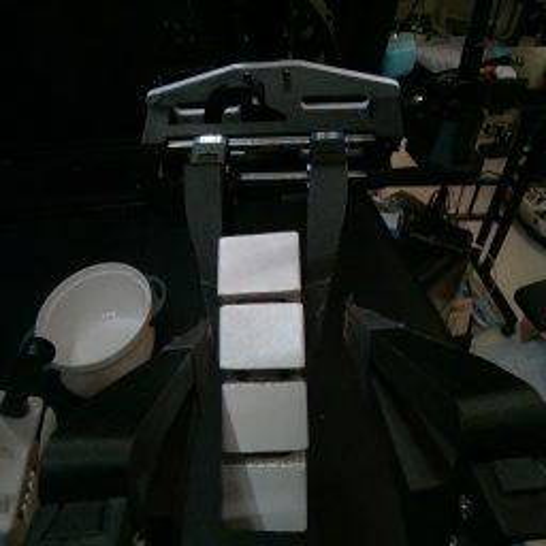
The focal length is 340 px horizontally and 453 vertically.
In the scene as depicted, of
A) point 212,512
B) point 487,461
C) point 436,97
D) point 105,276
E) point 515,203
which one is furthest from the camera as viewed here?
point 515,203

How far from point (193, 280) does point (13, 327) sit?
8.60 inches

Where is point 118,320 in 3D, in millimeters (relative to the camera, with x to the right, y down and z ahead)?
(-188, 41, 402)

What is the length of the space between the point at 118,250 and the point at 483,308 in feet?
4.310

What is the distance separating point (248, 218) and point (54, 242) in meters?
0.299

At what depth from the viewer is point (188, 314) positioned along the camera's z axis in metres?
0.431

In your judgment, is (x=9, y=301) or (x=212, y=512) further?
(x=9, y=301)

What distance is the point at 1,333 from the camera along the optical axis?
0.399 metres

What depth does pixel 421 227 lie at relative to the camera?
32.62 inches

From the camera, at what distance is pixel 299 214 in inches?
22.76

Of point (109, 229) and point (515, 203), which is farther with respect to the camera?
point (515, 203)

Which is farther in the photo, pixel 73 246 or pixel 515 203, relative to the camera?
pixel 515 203

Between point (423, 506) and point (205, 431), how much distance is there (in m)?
0.264

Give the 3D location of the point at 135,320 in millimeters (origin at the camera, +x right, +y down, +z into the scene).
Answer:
(-165, 41, 398)

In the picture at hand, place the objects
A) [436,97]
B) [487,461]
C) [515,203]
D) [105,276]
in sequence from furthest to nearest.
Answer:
[515,203]
[436,97]
[105,276]
[487,461]

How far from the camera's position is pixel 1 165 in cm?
60.2

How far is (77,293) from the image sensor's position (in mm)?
380

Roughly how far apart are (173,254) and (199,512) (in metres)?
0.287

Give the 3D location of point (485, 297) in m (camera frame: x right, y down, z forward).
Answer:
(0.840, 0.066, 1.319)

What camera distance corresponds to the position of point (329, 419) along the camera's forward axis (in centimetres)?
35.4

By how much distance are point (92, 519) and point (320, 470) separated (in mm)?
286

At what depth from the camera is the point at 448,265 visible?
0.799 metres

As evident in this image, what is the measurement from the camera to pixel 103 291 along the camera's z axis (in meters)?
0.395
